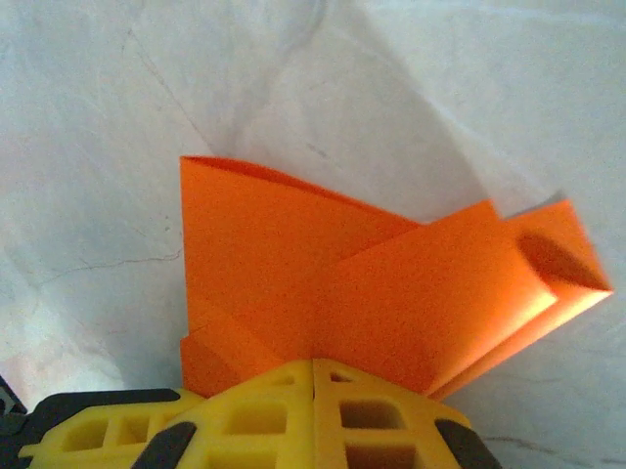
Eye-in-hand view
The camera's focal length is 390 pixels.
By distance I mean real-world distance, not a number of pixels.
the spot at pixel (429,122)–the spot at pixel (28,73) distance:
0.137 metres
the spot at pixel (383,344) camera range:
0.075 metres
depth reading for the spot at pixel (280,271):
0.086 metres
